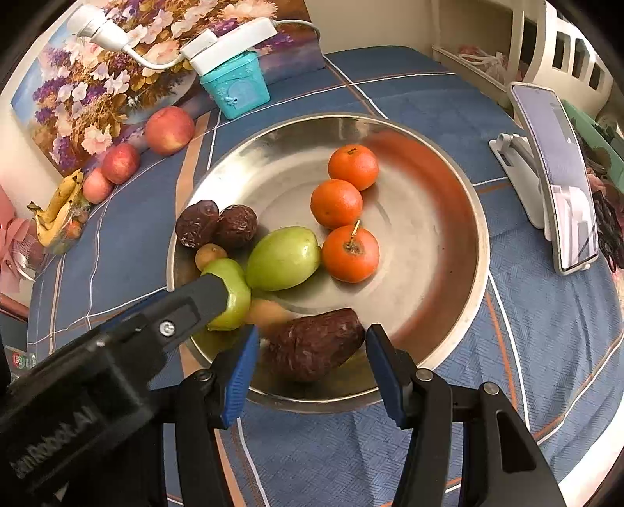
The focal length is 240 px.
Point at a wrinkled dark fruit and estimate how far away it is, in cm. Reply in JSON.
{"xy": [313, 343], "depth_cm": 10.5}
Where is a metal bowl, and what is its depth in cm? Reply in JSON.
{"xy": [464, 250], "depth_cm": 12.5}
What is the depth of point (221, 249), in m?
0.172
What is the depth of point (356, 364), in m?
0.125
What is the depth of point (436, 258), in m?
0.144
